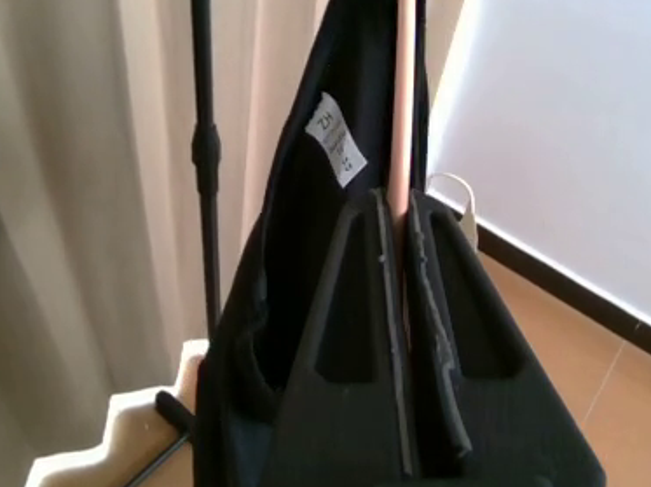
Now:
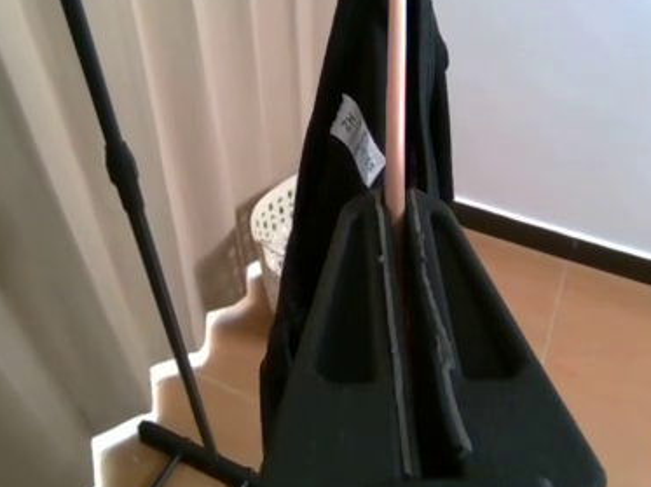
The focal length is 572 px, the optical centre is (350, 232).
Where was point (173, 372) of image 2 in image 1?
[203, 351]
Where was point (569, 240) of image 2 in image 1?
[633, 319]
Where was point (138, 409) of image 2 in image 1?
[162, 379]
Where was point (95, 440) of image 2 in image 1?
[113, 398]
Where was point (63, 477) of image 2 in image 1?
[76, 428]
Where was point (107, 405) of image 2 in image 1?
[135, 367]
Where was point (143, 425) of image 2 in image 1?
[162, 395]
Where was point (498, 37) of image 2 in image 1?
[613, 95]
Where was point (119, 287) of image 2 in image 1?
[174, 258]
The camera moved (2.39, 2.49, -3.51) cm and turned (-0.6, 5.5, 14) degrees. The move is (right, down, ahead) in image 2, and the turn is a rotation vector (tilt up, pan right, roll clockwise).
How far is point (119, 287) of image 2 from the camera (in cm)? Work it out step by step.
Match in image 1: (174, 258)
Lens distortion: small
Without the rotation = (174, 258) rotated by (0.6, -5.5, -14) degrees = (124, 303)
Shift in y = 303 − 287 = 16 px
Pixels from centre = 303 − 232 = 71 px
Depth = (focal length × move down − pixels from centre × move ahead) / shift = (572 × 2.49 − 71 × (-3.51)) / 16 = (1424.28 − (-249.21)) / 16 = 1673.49 / 16 = 104.6 cm
